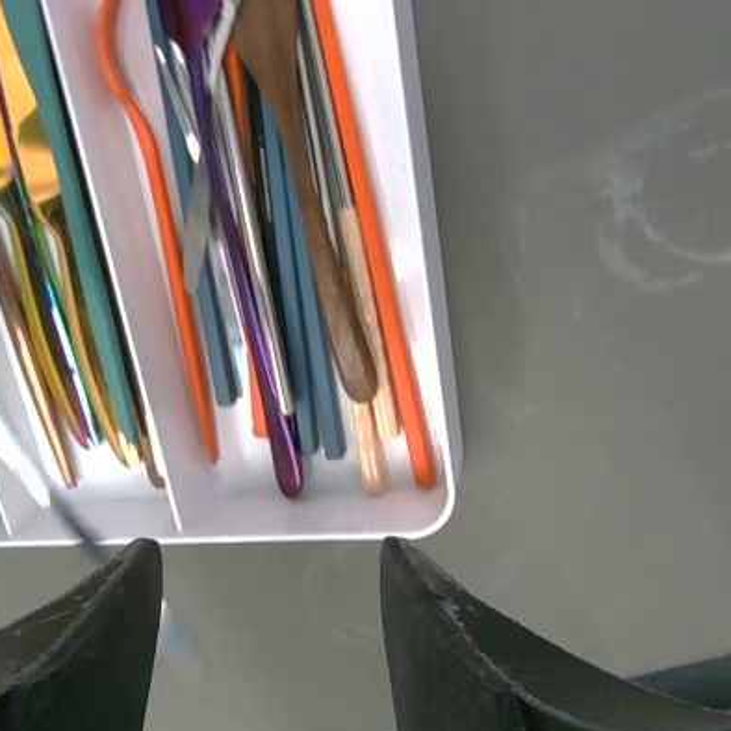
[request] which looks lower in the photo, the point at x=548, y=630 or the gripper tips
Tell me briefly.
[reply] The point at x=548, y=630 is lower in the photo.
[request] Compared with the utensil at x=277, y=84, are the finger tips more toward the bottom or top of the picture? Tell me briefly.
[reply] The finger tips are nearer the bottom of the picture than the utensil at x=277, y=84.
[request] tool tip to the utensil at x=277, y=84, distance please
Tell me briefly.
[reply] Something like 15.1 cm.
